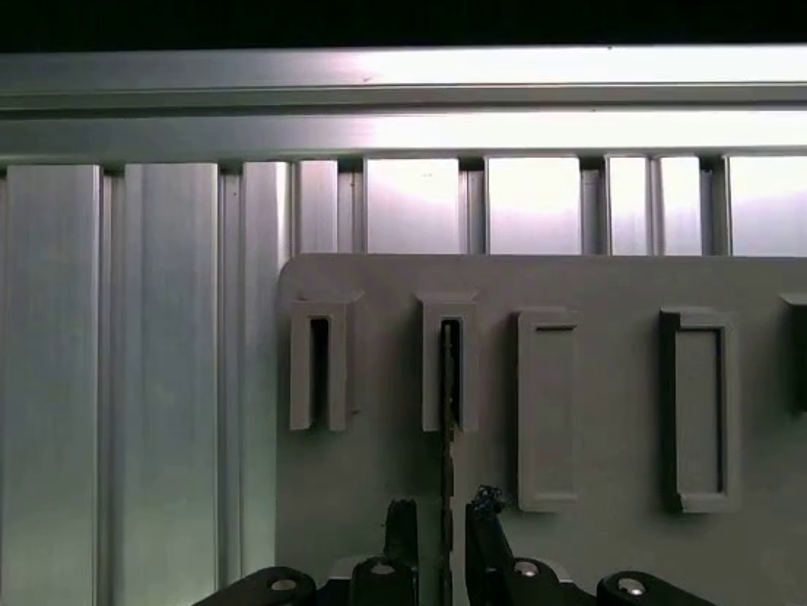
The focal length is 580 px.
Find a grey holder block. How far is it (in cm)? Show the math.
Position in the image: (696, 336)
Endpoints: (698, 309), (704, 512)
Size in pixels = sqrt((704 - 698)**2 + (512 - 309)**2) = 203 px
Actual size ~ 5.9 cm
Distance = focal length * actual size / size in pixels = 580 * 5.9 / 203 = 16.9 cm
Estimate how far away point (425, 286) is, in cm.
18.1
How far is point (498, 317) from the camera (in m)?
0.18
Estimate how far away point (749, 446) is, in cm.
17.9
